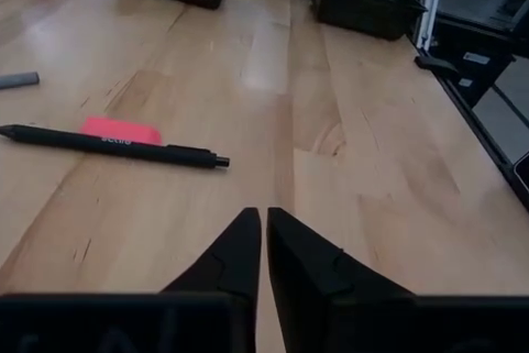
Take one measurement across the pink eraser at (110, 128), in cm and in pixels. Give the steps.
Actual size ≈ 5.1 cm
Edges: (82, 125), (161, 135)
Size in pixels = sqrt((161 - 82)^2 + (135 - 125)^2) = 80 px
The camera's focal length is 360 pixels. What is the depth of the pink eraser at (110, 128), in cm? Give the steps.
Depth = focal length * actual size / size in pixels = 360 * 5.1 / 80 = 22.9 cm
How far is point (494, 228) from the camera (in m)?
0.260
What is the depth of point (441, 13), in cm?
62.6
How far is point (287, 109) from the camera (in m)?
0.318
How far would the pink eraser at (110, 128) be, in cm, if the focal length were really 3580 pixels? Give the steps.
Depth = focal length * actual size / size in pixels = 3580 * 5.1 / 80 = 228.2 cm
